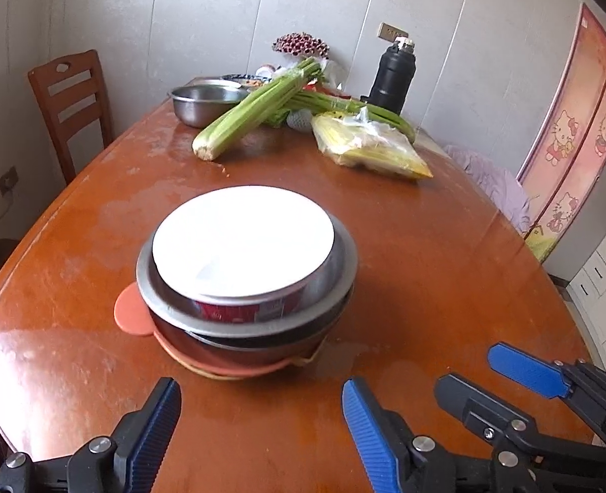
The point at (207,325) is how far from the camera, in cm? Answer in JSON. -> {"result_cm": 14.8}
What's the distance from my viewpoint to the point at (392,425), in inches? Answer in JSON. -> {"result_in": 3.2}
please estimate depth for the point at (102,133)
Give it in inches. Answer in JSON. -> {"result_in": 41.5}
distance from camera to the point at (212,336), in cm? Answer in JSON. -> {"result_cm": 15.0}
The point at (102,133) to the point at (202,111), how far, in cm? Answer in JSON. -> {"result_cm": 90.0}
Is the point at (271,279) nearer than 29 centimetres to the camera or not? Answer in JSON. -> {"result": true}
